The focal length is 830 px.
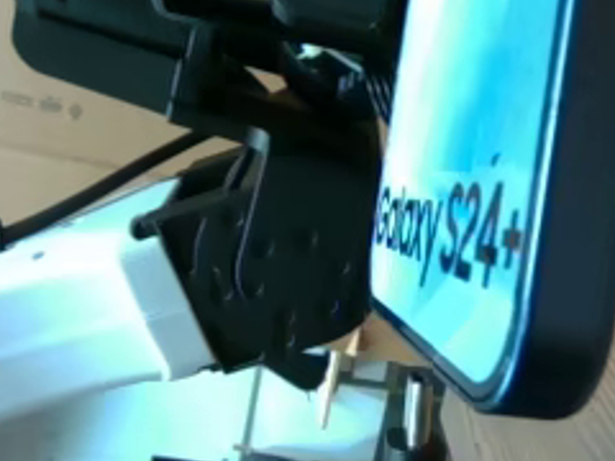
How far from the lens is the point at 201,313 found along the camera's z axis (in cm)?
26.5

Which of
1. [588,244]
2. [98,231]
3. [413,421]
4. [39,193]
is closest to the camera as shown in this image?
[588,244]

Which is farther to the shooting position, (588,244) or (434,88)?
(434,88)

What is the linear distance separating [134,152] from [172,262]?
0.687 metres

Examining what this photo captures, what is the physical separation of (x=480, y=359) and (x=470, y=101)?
0.088ft

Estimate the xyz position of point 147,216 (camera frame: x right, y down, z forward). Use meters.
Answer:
(-0.048, -0.004, 0.267)

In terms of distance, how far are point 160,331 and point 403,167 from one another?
17.3cm

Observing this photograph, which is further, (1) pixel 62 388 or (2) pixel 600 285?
(1) pixel 62 388

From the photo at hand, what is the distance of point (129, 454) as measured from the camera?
4.464 meters

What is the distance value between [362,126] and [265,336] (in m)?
0.071

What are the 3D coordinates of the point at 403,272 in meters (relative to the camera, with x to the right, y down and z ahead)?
(0.012, 0.005, 0.102)

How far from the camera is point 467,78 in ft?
0.267

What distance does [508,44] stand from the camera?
6.9 centimetres

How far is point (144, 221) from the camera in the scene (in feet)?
0.863

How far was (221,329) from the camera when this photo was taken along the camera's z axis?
0.868ft

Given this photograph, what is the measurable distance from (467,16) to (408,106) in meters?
0.030

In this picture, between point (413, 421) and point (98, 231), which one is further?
point (98, 231)

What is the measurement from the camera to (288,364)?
0.264m

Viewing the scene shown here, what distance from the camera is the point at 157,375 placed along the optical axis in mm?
277

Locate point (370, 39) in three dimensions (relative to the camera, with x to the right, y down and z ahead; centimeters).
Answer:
(1.2, -3.5, 15.5)

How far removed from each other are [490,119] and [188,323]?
0.205 meters

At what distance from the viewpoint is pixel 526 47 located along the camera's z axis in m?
0.063

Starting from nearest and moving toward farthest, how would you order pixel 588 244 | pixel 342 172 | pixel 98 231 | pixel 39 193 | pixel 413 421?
pixel 588 244, pixel 413 421, pixel 342 172, pixel 98 231, pixel 39 193
